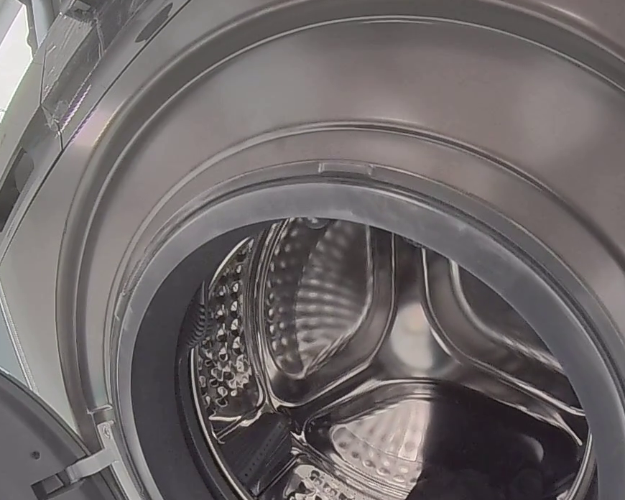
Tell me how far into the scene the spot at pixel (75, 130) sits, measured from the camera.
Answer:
21.7cm
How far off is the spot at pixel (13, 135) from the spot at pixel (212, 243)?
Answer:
22.8cm
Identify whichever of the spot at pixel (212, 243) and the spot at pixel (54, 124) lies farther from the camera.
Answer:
The spot at pixel (54, 124)
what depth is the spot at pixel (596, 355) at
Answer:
10.6cm
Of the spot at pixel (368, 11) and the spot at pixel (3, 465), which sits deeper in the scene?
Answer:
The spot at pixel (3, 465)
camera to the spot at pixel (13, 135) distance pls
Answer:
25.8cm
